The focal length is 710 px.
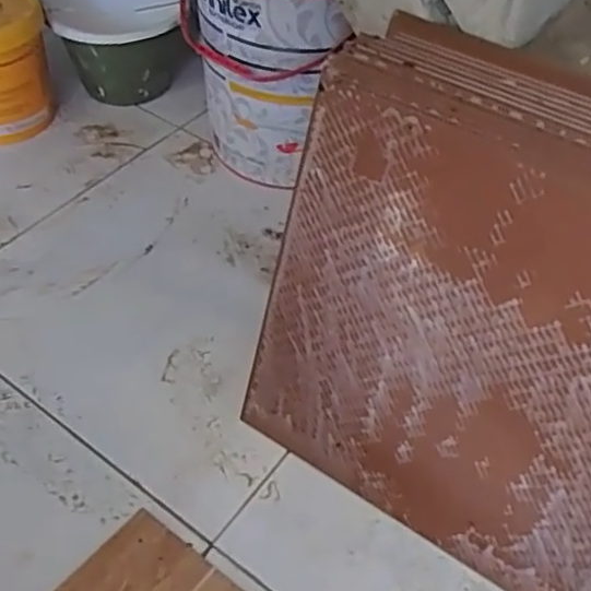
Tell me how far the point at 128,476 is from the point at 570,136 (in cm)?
54.2

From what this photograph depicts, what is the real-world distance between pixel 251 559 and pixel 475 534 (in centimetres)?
21.8

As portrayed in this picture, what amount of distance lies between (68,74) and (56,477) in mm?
761

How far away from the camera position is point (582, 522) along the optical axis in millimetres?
616

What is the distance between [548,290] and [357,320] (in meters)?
0.178

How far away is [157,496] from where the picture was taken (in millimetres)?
741

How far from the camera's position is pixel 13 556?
0.685 metres

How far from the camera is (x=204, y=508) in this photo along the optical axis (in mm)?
734

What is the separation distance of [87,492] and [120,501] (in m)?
0.037

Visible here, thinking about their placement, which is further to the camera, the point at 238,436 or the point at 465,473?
the point at 238,436

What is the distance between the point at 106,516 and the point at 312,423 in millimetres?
230

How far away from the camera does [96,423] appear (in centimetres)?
79.6

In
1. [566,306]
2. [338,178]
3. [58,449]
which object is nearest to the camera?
[566,306]

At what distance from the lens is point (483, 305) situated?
0.581 metres

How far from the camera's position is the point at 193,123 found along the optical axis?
1178 mm

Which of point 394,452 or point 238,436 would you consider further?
point 238,436

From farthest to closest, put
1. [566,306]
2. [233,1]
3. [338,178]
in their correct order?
[233,1] → [338,178] → [566,306]

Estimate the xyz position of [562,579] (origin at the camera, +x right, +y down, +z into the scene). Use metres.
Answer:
(0.240, 0.255, 0.651)

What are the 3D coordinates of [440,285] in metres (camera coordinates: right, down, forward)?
(0.122, -0.008, 0.595)

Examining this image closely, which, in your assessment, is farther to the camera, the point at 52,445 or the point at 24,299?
the point at 24,299

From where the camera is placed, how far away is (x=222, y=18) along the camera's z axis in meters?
0.904

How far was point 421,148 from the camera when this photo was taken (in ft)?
1.814

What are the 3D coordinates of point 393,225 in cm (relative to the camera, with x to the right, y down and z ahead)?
(8.3, -5.9, 59.5)
